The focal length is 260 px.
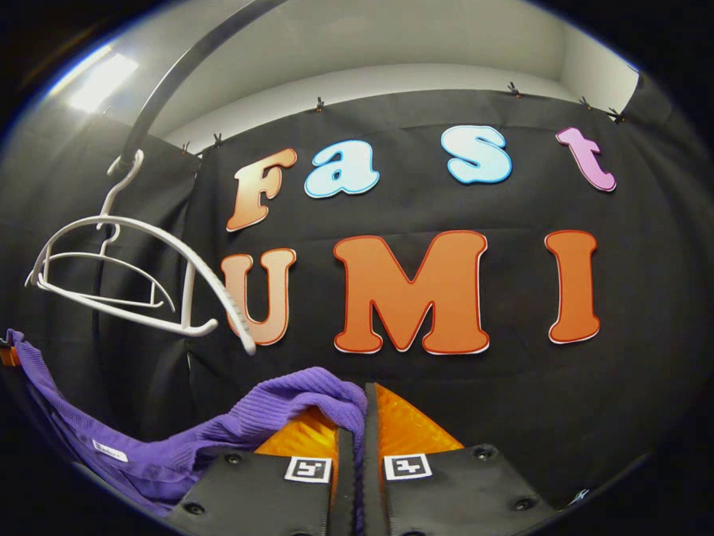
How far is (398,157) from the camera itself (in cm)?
70.1

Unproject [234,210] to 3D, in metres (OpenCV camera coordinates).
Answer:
(-0.472, -0.255, 0.889)

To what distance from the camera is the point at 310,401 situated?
10.2cm

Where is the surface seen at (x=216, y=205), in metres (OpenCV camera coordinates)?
(-0.593, -0.304, 0.945)

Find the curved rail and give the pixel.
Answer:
[183,69]

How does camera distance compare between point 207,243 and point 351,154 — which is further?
point 207,243

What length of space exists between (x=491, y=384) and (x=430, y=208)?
0.51 metres

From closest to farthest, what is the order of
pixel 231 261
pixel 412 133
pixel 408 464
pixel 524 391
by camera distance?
pixel 408 464, pixel 524 391, pixel 412 133, pixel 231 261

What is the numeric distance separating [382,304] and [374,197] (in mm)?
331

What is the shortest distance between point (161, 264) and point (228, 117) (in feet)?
7.51

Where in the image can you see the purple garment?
[215, 441]

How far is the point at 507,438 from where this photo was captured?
0.41 metres

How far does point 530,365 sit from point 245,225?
0.97 metres

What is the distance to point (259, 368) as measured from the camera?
0.69m

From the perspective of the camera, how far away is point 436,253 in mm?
581

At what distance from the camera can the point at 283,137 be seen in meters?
0.93

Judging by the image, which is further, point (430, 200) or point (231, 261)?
point (231, 261)

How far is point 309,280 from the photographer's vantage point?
67.9 cm

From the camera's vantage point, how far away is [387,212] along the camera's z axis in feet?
2.15

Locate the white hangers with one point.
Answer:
[136, 277]
